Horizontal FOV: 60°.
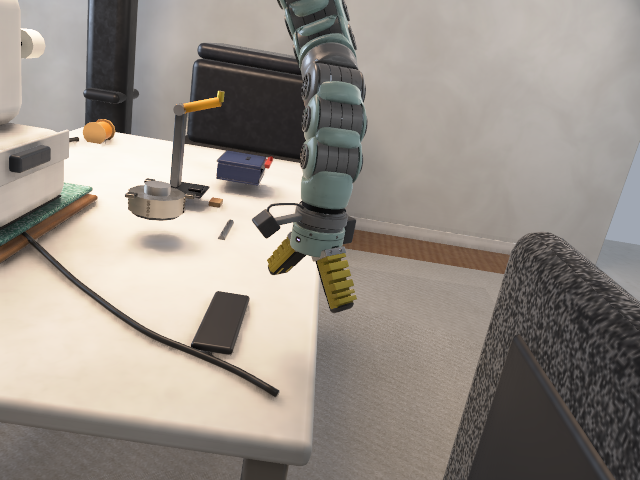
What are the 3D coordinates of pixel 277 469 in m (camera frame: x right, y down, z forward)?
(-0.051, 0.276, 0.664)

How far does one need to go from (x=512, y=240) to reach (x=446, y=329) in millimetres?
1524

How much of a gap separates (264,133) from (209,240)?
6.131 ft

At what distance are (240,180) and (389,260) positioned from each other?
1.97 meters

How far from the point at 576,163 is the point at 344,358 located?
2391 mm

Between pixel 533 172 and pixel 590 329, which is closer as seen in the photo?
pixel 590 329

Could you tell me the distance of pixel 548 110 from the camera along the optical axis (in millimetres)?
3570

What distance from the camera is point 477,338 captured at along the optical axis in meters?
2.57

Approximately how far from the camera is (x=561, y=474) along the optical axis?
0.39m

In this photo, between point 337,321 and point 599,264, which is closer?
point 337,321

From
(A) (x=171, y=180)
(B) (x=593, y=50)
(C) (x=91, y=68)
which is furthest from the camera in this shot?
(B) (x=593, y=50)

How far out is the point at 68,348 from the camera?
2.387ft

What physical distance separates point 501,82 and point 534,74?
0.21 metres

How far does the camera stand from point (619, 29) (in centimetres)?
340.3

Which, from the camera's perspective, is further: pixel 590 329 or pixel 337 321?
pixel 337 321

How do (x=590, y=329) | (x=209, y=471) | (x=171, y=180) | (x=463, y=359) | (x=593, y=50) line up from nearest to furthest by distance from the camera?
(x=590, y=329) → (x=171, y=180) → (x=209, y=471) → (x=463, y=359) → (x=593, y=50)

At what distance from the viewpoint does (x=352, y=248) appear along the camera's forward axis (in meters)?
3.47

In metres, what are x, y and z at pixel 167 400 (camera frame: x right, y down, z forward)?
(-0.183, 0.192, 0.662)

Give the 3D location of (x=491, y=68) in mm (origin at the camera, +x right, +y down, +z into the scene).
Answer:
(1083, -1083, 3492)

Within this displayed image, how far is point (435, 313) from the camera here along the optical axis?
2.75m

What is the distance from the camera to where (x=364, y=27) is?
3426 mm

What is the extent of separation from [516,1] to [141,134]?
2.52m

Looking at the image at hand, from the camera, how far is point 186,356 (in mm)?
755
